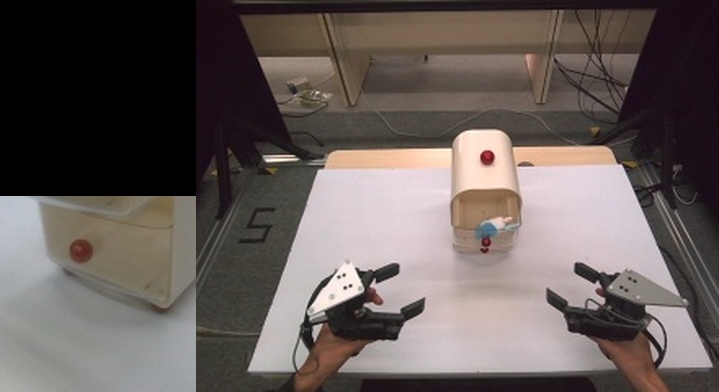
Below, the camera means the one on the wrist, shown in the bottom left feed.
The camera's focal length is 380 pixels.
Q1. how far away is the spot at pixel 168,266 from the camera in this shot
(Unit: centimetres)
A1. Approximately 25.6 centimetres.

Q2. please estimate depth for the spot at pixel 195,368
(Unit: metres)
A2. Approximately 0.254 metres.

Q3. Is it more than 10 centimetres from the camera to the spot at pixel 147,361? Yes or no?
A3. Yes.

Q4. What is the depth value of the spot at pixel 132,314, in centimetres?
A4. Approximately 30.0 centimetres.

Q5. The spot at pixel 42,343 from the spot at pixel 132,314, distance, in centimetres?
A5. Approximately 7.3 centimetres.

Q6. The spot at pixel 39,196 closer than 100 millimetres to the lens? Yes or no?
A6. No.

